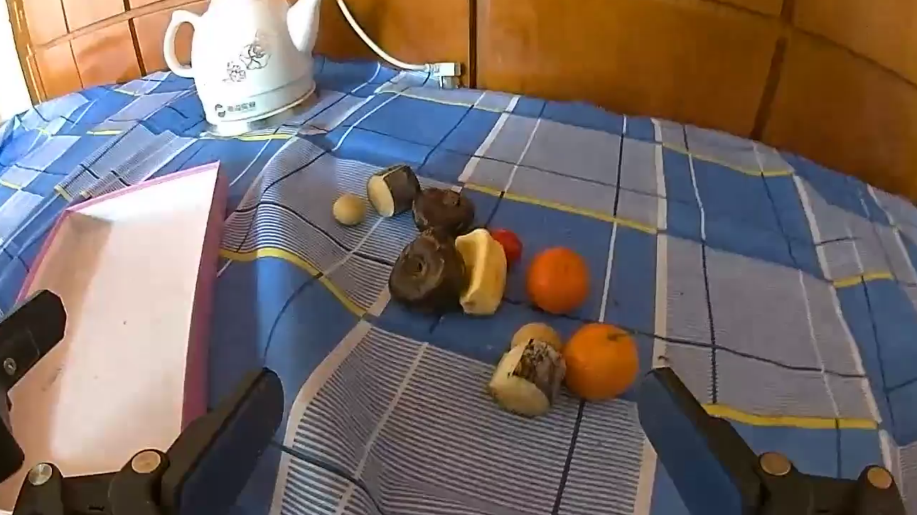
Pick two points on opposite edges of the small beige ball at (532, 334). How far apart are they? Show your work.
Actual size ≈ 2.5 cm
Edges: (515, 333), (561, 338)
Size in pixels = √((561 - 515)² + (338 - 333)²) = 46 px
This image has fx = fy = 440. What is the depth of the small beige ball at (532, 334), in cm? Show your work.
Depth = focal length × actual size / size in pixels = 440 × 2.5 / 46 = 23.9 cm
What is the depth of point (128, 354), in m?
0.218
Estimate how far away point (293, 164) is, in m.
0.367
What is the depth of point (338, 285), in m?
0.271
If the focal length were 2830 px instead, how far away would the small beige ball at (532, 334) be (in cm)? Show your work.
Depth = focal length × actual size / size in pixels = 2830 × 2.5 / 46 = 153.8 cm
